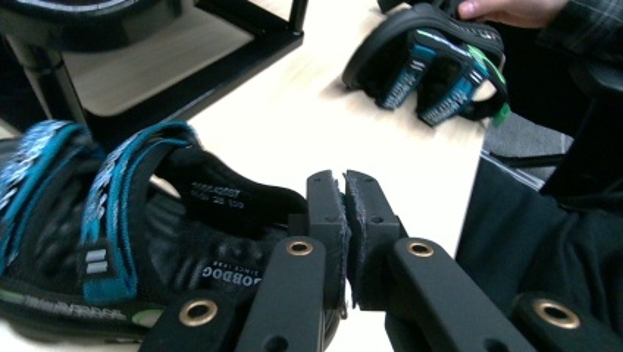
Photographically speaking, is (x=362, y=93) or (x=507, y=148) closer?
(x=362, y=93)

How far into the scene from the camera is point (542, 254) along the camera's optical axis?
0.31m

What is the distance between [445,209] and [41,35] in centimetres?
27.1

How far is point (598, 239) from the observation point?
1.008 ft

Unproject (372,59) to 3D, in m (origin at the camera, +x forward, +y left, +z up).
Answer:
(0.290, -0.055, 0.107)

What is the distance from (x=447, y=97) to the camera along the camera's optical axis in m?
0.29

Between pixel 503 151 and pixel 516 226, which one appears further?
pixel 503 151

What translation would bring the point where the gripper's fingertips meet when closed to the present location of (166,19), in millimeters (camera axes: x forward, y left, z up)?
(46, 83, 87)

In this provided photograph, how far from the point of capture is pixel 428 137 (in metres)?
0.32

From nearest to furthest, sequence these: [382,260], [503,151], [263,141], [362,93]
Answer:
[382,260], [263,141], [362,93], [503,151]

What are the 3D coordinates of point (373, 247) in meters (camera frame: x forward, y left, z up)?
(0.082, -0.016, -0.018)

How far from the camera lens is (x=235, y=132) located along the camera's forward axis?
25.7 cm

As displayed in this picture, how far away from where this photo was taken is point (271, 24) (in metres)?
0.35

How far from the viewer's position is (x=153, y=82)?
26.8cm

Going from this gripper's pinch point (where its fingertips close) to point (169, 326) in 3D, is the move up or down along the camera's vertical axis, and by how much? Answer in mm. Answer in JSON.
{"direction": "down", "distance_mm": 17}

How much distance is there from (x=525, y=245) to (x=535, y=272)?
0.106ft

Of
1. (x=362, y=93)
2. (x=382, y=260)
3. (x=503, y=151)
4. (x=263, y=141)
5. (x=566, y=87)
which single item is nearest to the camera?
(x=382, y=260)

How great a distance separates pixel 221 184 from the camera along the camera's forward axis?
13.6 cm

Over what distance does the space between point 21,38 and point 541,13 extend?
48.7 centimetres

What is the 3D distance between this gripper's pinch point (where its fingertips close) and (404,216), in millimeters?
149

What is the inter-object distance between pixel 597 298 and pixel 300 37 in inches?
14.33

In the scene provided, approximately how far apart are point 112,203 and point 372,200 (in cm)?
8.0

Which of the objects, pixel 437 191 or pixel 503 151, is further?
pixel 503 151

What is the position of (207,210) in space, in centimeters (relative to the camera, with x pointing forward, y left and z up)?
(14.1, 4.6, -1.5)

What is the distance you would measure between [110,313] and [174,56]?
0.869 feet

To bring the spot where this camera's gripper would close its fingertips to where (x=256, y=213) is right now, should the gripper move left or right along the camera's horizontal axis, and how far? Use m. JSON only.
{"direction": "left", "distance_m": 0.034}

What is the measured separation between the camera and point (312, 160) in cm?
25.9
